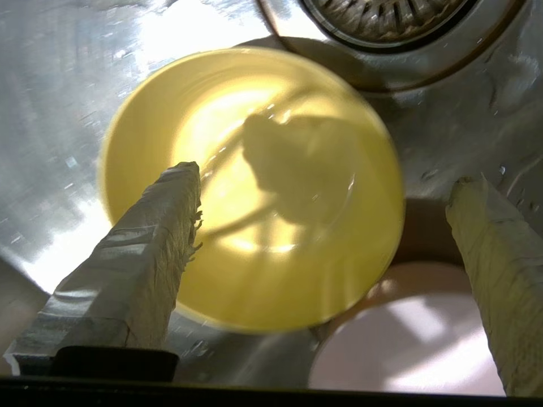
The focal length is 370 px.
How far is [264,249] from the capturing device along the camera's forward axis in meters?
0.20

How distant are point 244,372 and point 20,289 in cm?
15.2

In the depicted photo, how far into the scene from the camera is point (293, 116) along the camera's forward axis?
17.8 centimetres

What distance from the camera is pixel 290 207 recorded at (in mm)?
193

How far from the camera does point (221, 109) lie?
0.18m

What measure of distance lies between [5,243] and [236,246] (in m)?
0.14

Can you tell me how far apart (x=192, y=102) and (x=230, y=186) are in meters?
0.05

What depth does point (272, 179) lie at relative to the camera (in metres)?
0.19

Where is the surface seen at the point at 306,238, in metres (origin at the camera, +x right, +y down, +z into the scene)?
(0.019, 0.019, 0.197)

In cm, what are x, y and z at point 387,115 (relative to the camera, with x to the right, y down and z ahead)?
(5.9, -4.5, 18.3)

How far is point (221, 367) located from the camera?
251 millimetres

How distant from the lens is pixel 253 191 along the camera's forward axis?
0.632ft

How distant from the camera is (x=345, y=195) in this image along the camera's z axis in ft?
0.61

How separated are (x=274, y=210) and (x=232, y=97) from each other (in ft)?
0.20

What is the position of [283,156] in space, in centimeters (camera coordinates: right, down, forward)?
(0.6, -2.4, 18.6)

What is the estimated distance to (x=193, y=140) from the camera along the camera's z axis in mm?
186

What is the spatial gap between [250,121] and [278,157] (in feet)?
0.08

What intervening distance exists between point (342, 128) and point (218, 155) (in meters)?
0.06
